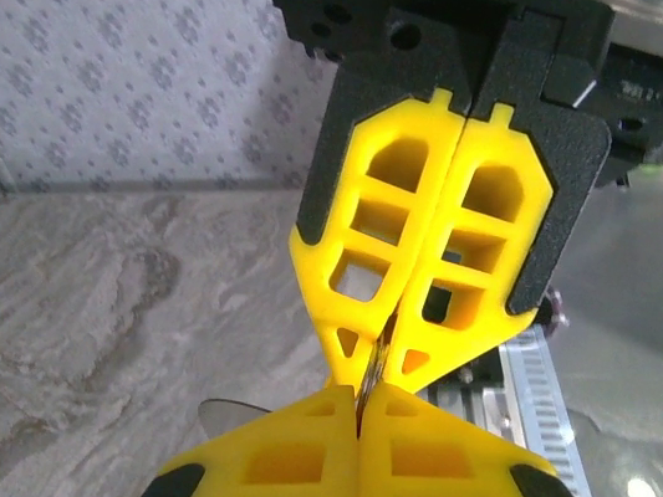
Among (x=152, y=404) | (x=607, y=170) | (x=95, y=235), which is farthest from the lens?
(x=95, y=235)

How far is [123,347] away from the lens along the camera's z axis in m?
0.524

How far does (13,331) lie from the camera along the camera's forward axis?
1.830ft

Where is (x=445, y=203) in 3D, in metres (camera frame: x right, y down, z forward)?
(0.022, -0.009, 0.092)

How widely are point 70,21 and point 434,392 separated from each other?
0.698 metres

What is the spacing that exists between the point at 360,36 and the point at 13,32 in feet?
2.645

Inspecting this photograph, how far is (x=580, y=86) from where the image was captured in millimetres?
85

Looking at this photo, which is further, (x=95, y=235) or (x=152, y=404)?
(x=95, y=235)

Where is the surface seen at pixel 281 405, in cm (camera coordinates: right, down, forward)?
(-4.5, 14.3, 45.1)

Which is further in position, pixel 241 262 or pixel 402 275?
pixel 241 262

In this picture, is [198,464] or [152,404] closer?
[198,464]

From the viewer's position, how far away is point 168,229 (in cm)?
68.5

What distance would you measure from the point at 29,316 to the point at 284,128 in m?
0.426

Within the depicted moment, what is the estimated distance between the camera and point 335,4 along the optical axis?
10.5cm

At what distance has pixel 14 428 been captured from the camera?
0.459 metres

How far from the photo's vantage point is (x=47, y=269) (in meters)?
0.640

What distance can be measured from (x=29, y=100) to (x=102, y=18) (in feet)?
0.669

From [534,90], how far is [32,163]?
0.957 metres

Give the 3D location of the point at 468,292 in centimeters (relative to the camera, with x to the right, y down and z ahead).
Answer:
(2.8, 0.9, 9.8)

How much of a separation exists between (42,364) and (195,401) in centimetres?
18.1

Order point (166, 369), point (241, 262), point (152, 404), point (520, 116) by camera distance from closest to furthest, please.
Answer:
1. point (520, 116)
2. point (152, 404)
3. point (166, 369)
4. point (241, 262)

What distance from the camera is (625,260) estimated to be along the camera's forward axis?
555 mm

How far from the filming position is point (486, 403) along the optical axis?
17.01 inches
